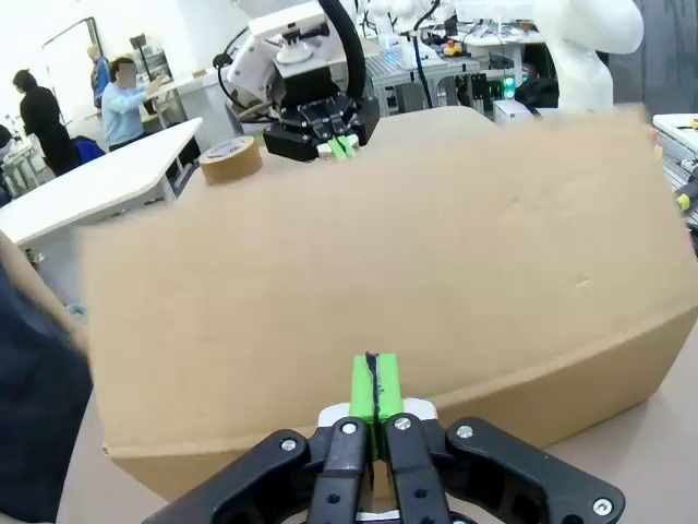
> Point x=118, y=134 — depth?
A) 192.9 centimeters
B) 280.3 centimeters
B)
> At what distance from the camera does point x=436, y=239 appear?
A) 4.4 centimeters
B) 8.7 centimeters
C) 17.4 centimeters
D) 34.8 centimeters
C)
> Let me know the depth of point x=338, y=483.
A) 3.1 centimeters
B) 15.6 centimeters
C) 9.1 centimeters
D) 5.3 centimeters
C)
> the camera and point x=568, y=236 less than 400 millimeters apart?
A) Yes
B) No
A)
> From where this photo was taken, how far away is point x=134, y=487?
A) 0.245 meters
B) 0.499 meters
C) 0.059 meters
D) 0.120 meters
A)
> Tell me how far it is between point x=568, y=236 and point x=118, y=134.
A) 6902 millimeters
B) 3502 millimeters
B)
